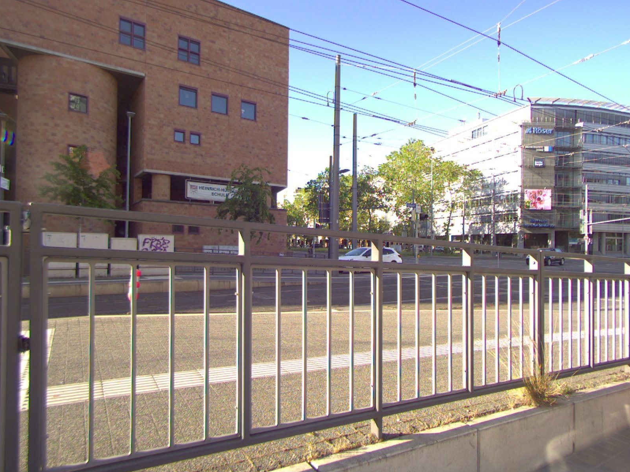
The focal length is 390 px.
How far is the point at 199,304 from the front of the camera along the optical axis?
8.33 metres

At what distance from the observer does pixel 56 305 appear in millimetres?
7844

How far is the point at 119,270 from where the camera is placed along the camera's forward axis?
12.6m

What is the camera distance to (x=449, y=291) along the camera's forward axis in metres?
11.4

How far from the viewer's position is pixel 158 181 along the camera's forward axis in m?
28.4

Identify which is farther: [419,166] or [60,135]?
[419,166]

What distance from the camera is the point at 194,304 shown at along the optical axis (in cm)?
831

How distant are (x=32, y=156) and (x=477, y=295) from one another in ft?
88.6

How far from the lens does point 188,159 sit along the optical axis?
29.5m

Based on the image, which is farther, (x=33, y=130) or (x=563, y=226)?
(x=563, y=226)

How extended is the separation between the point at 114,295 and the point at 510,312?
8807 mm

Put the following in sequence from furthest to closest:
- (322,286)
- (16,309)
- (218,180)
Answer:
(218,180) → (322,286) → (16,309)

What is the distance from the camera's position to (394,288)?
12.1 meters

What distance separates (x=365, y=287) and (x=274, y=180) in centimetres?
2332

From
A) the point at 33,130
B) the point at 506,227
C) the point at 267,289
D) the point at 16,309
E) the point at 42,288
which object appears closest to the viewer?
the point at 16,309

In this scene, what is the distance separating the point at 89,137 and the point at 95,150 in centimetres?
90

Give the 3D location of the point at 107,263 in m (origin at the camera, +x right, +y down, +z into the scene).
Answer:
(-6.81, 0.87, 12.53)

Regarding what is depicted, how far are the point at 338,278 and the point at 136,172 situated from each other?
2107 centimetres

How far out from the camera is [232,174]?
25552 millimetres

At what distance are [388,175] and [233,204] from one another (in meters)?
39.8

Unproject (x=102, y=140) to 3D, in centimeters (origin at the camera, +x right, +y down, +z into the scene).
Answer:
(-1483, -637, 2662)

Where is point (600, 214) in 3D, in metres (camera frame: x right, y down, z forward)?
(49.29, -3.55, 68.84)
